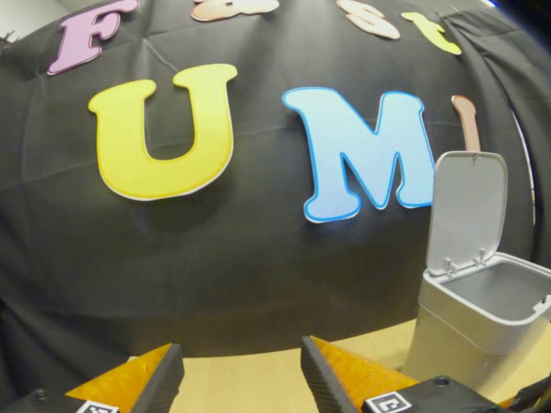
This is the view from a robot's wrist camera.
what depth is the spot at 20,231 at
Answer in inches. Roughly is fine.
Depth: 16 inches.
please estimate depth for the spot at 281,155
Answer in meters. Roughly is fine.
Depth: 0.52 meters.
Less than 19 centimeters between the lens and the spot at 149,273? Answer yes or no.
No.
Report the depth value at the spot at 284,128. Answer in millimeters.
The depth is 518 millimeters.
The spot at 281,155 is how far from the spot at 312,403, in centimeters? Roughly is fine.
Somewhere around 56 centimeters.
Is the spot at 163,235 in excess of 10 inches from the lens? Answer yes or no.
Yes.
